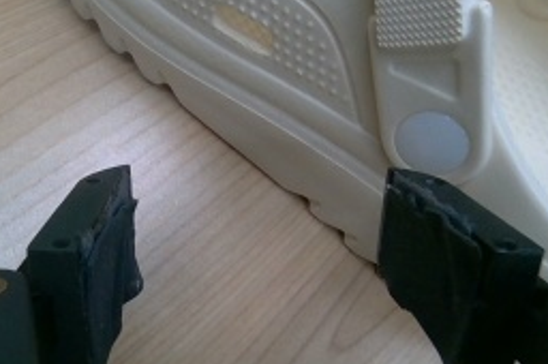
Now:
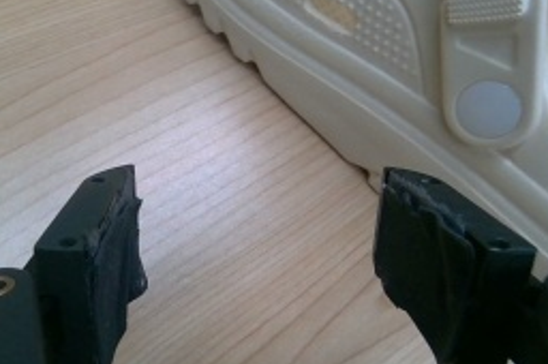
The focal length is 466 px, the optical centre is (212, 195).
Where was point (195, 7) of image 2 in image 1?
[92, 23]
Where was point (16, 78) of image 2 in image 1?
out of view
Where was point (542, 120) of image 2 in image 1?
[493, 155]
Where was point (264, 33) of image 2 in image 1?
[172, 53]
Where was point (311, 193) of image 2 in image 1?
[246, 232]
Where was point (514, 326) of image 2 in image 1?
on the gripper
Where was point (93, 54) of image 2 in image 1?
out of view
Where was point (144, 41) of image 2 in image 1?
[35, 71]
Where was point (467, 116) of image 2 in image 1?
[408, 150]
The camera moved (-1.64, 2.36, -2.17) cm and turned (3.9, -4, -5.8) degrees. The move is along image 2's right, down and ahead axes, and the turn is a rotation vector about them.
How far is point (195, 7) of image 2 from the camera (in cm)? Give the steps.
Same point in image 1: (92, 23)
Lens distortion: small
Corrected for the turn = (92, 23) rotated by (-3.9, 4, 5.8) degrees = (144, 51)
Parallax in x = 144 - 195 = -51 px
Pixels from centre = 144 - 212 = -68 px
Depth = (focal length · move right - pixels from centre · move ahead) / parallax = (466 · (-1.64) - (-68) · (-2.17)) / (-51) = (-764.24 - 147.56) / (-51) = -911.8 / (-51) = 17.9 cm
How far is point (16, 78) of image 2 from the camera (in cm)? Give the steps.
Same point in image 1: out of view, so can't triangulate
Estimated depth ≈ 15.6 cm
